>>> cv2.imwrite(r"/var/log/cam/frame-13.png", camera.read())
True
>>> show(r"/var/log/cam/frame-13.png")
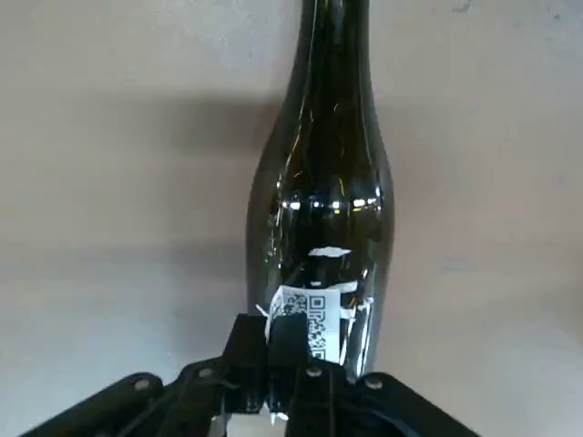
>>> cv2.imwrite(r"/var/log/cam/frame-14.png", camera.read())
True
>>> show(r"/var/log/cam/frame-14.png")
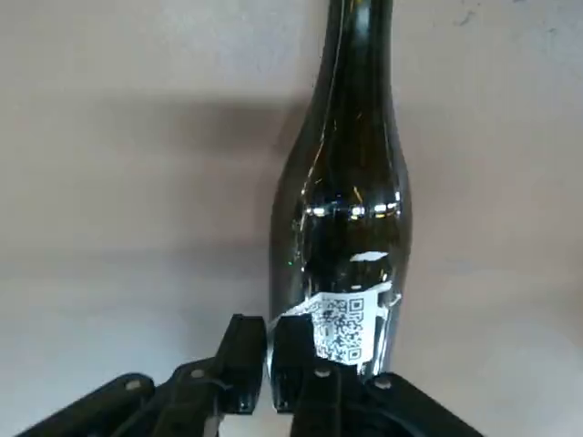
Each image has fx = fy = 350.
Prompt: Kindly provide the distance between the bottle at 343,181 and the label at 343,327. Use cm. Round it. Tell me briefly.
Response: roughly 8 centimeters

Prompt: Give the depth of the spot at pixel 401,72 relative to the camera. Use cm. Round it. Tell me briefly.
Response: Roughly 22 centimeters from the viewpoint.

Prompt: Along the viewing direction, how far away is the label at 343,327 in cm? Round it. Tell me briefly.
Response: The depth is 19 centimeters.

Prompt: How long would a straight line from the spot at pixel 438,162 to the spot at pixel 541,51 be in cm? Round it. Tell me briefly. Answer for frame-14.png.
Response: Just about 9 centimeters.

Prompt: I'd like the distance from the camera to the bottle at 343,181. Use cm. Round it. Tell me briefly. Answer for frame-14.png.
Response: Looks like 19 centimeters.

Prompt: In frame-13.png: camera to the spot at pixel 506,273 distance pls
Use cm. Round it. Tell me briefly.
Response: 29 centimeters from the camera.

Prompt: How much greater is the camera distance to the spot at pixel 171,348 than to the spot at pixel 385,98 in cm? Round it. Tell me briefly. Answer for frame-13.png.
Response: 6 centimeters.

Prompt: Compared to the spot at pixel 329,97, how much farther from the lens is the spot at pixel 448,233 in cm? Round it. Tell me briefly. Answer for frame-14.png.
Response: 9 centimeters more distance.

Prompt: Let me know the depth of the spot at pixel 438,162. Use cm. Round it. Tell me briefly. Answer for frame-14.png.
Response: 25 centimeters from the camera.

